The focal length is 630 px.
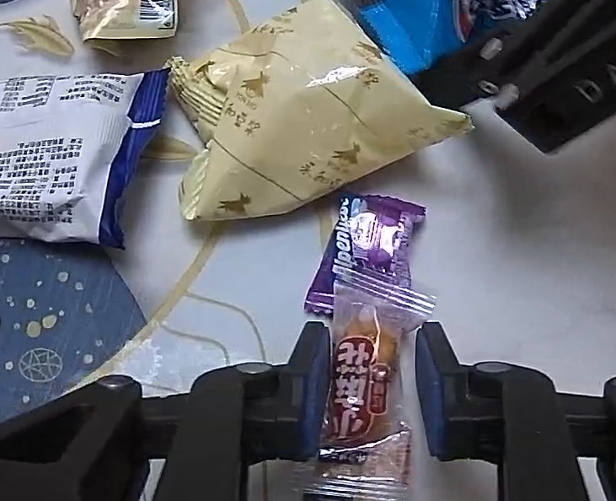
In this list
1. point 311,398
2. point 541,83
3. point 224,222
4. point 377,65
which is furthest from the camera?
point 224,222

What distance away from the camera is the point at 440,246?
0.19 m

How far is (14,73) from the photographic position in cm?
20.8

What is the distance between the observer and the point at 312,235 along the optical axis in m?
0.19

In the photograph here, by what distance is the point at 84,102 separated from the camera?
181 mm

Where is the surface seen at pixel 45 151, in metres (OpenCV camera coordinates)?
(-0.078, -0.027, 0.174)

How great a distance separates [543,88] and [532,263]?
6.8 cm

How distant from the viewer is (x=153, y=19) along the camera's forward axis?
0.19 metres

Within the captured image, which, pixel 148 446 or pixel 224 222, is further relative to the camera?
pixel 224 222

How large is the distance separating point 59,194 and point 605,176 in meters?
0.18

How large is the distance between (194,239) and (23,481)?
12.2cm

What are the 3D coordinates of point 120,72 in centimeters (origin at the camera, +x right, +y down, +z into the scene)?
(-6.7, -6.1, 21.0)

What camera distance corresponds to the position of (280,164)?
0.17 metres

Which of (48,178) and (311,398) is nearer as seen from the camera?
(311,398)

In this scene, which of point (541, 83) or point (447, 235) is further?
point (447, 235)

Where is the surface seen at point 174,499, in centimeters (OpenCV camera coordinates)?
(-1.6, 2.9, 6.9)

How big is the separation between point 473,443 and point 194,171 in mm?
112

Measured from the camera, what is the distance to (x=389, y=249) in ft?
0.58

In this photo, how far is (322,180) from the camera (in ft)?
0.58

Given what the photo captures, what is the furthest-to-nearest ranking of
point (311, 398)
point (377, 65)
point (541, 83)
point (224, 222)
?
point (224, 222), point (377, 65), point (541, 83), point (311, 398)

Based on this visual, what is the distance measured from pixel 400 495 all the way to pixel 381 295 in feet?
0.18

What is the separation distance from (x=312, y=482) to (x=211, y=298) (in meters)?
0.06

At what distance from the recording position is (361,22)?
22.2cm
